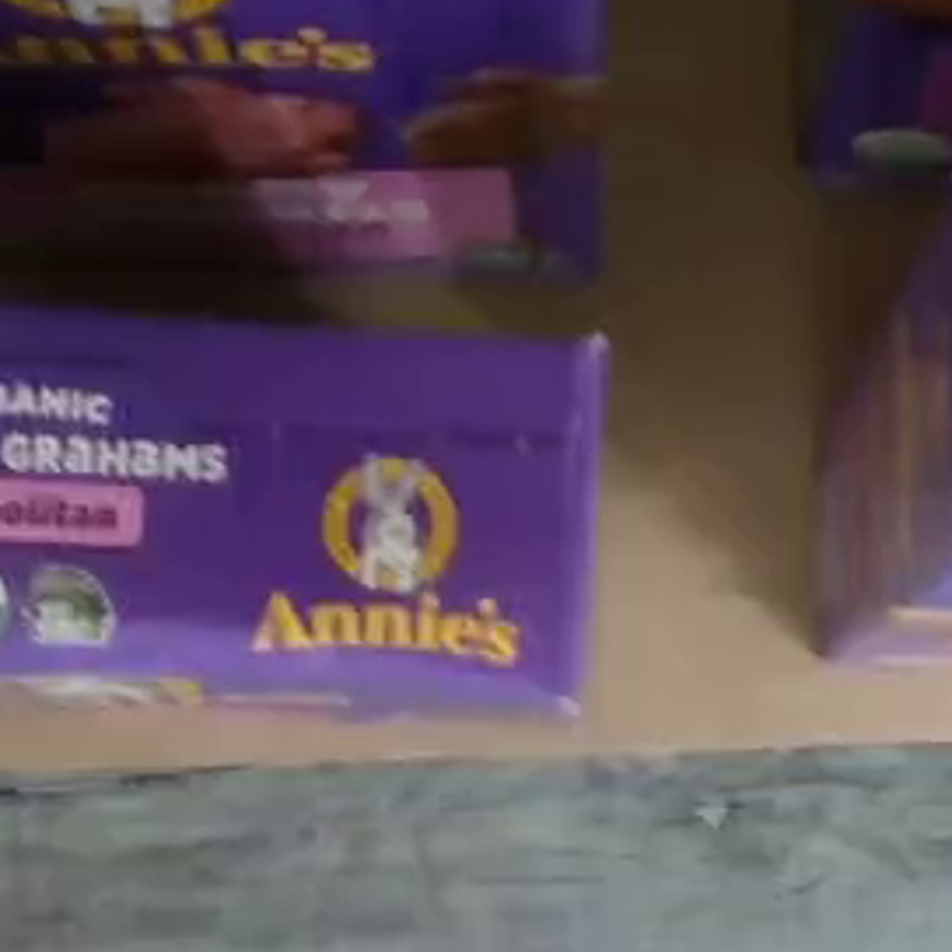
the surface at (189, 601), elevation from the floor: 0.274 meters
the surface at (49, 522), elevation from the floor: 0.275 meters
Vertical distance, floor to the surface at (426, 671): 0.271 meters
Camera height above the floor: 0.519 meters
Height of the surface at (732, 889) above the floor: 0.000 meters
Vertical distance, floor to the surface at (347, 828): 0.000 meters
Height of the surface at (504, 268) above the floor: 0.086 meters
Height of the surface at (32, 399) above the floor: 0.276 meters
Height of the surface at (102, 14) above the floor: 0.230 meters
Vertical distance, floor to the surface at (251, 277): 0.081 meters
